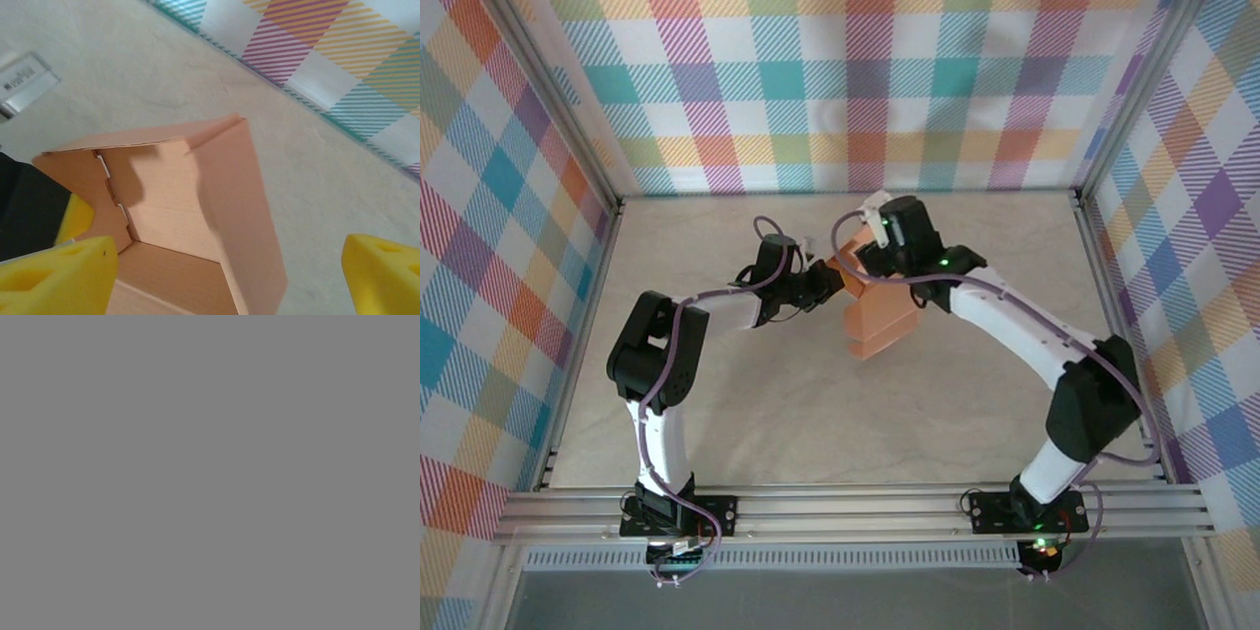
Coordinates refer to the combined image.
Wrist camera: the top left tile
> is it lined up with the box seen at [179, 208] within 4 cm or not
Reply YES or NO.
NO
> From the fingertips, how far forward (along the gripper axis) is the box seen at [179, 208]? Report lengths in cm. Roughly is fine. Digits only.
9
